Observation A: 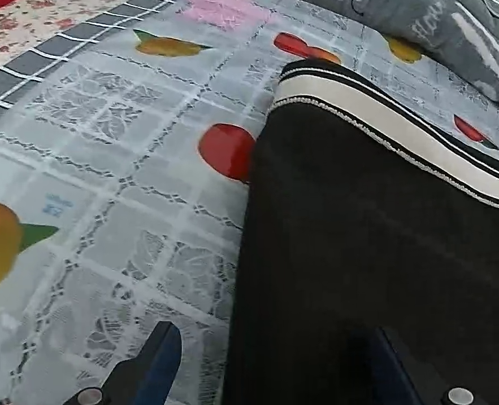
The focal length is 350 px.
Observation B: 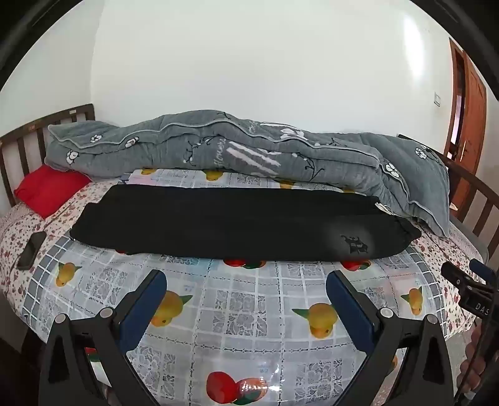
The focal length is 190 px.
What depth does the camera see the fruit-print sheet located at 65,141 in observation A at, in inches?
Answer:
7.2 in
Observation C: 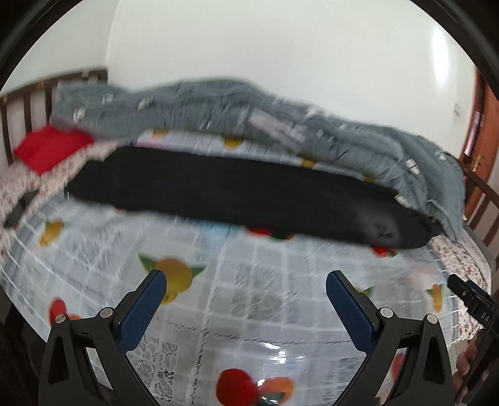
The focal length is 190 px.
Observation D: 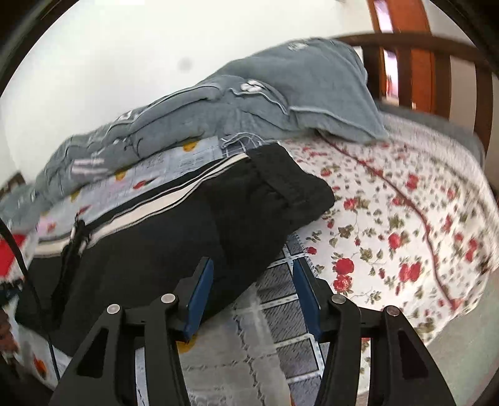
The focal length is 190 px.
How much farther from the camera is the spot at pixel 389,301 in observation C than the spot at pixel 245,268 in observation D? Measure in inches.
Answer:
2.6 in
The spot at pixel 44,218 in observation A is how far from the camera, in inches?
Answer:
5.7 in
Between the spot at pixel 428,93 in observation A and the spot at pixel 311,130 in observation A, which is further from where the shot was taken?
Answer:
the spot at pixel 428,93 in observation A
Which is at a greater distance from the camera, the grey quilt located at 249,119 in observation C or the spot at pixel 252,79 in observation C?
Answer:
the spot at pixel 252,79 in observation C
